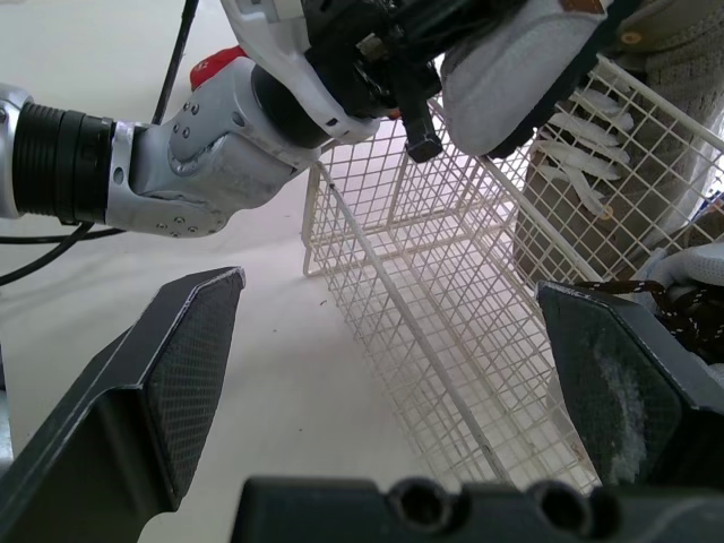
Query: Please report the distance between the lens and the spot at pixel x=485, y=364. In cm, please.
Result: approx. 30.5 centimeters
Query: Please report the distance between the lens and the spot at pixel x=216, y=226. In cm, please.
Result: approx. 24.1 centimeters
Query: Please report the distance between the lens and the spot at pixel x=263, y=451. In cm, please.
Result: approx. 24.8 centimeters
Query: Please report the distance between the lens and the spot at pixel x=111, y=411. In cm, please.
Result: approx. 5.9 centimeters
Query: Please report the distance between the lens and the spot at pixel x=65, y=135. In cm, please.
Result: approx. 20.0 centimeters
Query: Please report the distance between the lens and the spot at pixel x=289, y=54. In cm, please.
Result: approx. 15.2 centimeters
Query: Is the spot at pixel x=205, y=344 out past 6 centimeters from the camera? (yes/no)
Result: yes
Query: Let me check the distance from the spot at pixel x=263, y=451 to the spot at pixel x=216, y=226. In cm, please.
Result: approx. 12.8 centimeters
